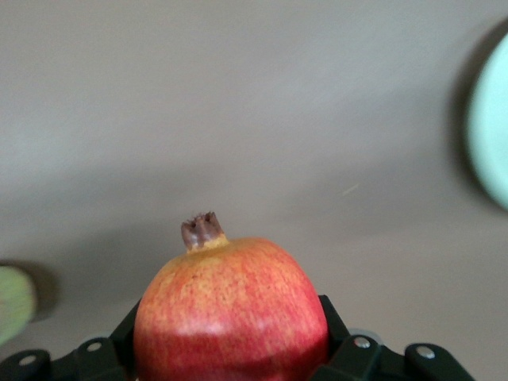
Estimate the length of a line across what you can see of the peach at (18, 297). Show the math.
Actual span ≈ 6.1 cm
Edge pixels: (18, 269), (18, 333)
Apparent span = 333 - 269 = 64 px
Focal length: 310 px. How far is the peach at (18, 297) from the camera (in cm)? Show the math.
Depth = focal length × actual span / apparent span = 310 × 6.1 / 64 = 29.5 cm
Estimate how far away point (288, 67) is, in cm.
30.0
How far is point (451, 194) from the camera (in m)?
0.336
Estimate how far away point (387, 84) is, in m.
0.309
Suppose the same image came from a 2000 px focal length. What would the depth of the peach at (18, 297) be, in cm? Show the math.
Depth = focal length × actual span / apparent span = 2000 × 6.1 / 64 = 190.6 cm
